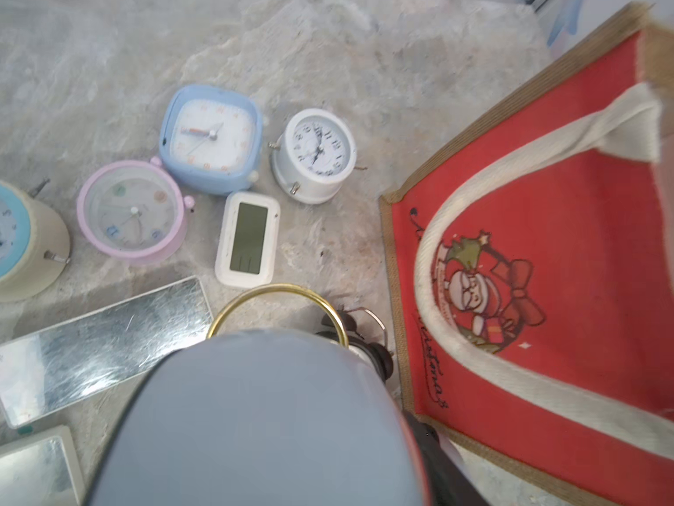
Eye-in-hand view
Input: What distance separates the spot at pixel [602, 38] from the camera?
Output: I'd say 7 inches.
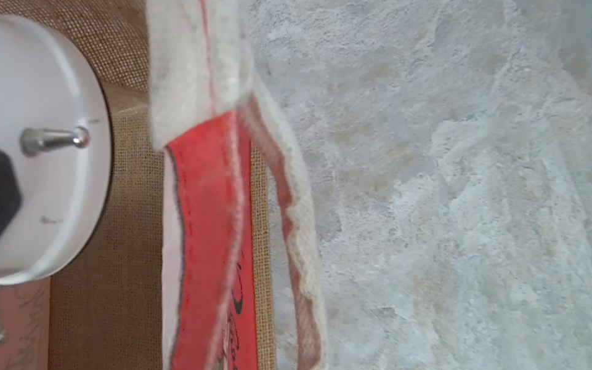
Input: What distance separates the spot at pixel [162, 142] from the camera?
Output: I'd say 4 inches.
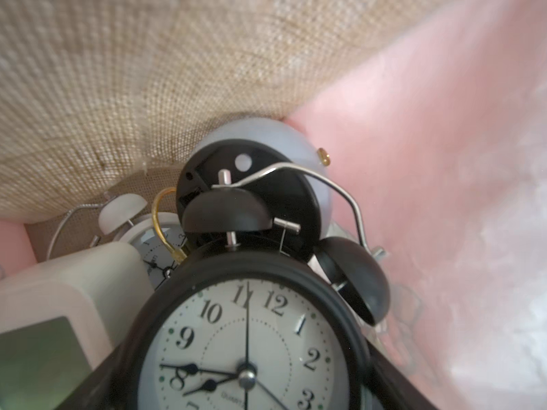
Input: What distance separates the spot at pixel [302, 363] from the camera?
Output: I'd say 3 inches.
